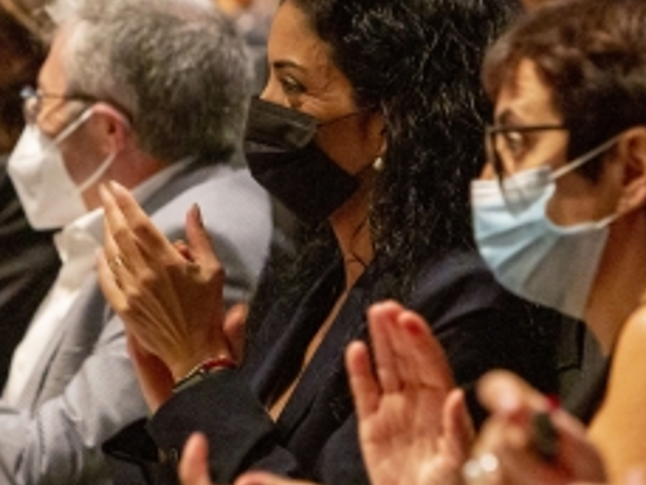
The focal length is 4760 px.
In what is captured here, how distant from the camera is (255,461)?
5134mm

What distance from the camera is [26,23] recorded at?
788 cm

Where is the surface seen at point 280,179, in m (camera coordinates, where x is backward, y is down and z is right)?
(-5.60, -0.07, -0.05)

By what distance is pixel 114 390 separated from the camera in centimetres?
609

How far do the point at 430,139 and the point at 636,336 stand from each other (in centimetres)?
137

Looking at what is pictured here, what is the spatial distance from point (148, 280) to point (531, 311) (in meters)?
0.51

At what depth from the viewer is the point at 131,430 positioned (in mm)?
5791

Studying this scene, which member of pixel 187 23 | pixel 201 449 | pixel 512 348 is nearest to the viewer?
pixel 201 449

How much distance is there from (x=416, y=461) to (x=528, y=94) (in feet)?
1.22

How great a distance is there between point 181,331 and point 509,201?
1.03m

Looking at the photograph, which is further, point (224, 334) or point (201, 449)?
point (224, 334)

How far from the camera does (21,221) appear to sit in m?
7.51

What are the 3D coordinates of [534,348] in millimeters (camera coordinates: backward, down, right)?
(-5199, 115, 230)

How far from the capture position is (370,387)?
4585 millimetres

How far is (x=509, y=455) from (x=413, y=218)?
1751 millimetres

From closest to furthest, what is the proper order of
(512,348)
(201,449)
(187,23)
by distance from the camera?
1. (201,449)
2. (512,348)
3. (187,23)

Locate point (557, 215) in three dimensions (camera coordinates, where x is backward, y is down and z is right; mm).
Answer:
(-4406, -25, 216)

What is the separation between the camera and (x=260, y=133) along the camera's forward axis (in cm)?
558

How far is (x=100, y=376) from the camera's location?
6141 mm

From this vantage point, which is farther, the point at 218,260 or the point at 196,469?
the point at 218,260

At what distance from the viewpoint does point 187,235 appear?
226 inches

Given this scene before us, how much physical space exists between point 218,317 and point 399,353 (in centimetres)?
96

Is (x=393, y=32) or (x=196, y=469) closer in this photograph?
(x=196, y=469)
